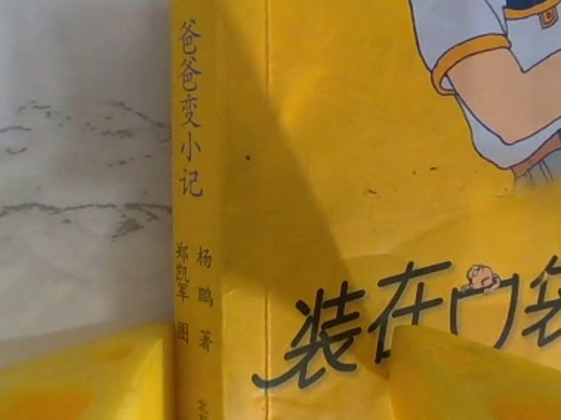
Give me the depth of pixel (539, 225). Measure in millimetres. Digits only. 98
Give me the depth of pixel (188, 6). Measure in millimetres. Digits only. 79
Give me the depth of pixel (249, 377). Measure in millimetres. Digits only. 84
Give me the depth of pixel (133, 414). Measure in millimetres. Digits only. 71
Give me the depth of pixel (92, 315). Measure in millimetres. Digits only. 87
